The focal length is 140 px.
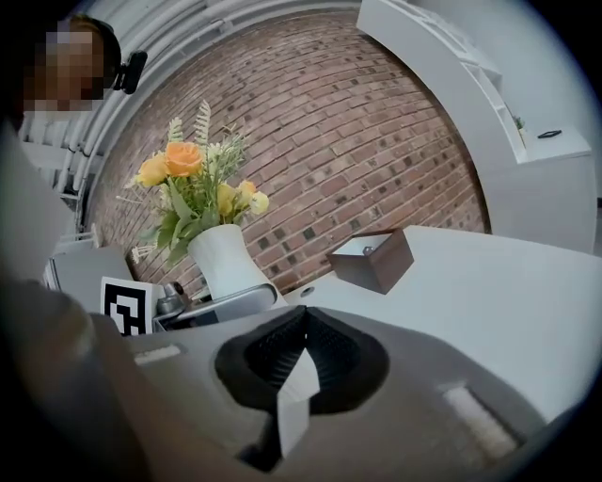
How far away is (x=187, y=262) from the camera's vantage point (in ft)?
2.01

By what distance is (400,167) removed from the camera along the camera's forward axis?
0.51 metres

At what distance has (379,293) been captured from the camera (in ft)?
0.94

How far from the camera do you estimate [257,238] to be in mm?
580

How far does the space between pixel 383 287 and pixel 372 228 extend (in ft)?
1.10

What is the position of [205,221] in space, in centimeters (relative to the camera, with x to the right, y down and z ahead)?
(-11.2, -2.0, 14.5)

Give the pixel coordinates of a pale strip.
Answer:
(290, 404)

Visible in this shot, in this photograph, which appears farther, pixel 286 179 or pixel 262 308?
pixel 286 179

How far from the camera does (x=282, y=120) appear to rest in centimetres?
50.7

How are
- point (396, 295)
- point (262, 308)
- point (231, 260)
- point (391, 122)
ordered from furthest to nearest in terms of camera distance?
point (391, 122) > point (396, 295) > point (231, 260) > point (262, 308)

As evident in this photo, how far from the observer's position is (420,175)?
0.51 m

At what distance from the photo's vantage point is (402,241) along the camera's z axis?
0.956ft

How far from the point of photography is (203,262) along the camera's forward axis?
149mm

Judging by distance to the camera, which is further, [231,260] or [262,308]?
[231,260]

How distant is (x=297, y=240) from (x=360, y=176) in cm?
36.7

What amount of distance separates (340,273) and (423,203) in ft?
1.70

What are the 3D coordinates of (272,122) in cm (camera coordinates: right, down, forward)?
(-13.1, -50.3, 51.0)

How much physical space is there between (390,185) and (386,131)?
25.8 cm
